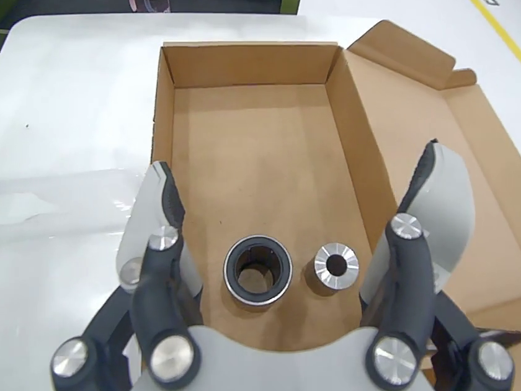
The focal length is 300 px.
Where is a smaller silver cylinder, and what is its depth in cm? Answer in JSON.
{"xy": [334, 265], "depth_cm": 25.9}
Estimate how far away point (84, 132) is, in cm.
34.0
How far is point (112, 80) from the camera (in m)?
0.38
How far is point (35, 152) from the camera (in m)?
0.32
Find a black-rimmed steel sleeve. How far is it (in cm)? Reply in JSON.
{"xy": [258, 269], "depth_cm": 27.5}
